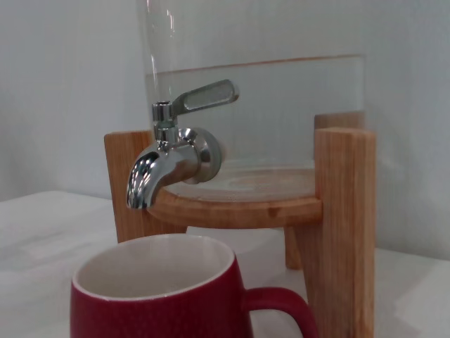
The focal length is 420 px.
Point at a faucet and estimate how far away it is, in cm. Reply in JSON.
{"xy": [170, 157], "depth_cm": 22.6}
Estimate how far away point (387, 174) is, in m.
0.410
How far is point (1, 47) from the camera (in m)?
0.774
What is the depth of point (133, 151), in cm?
30.5
